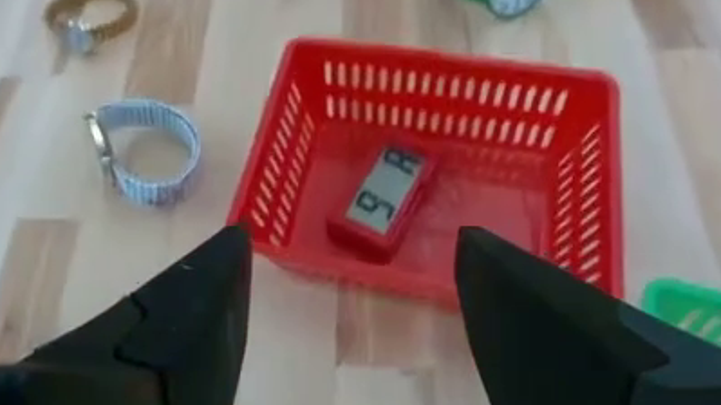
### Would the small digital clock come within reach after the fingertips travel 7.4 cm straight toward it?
No.

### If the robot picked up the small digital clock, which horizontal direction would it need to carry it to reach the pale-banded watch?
Left.

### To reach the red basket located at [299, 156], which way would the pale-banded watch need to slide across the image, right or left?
Right.

